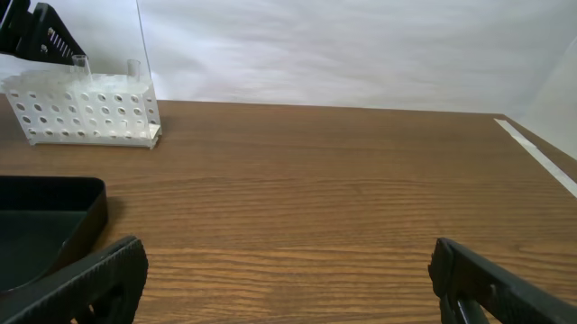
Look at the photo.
lateral correction for the white perforated plastic rack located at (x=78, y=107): Left by 31.1 centimeters
the white perforated plastic rack approach depth from the jaw tips: 29.5 centimeters
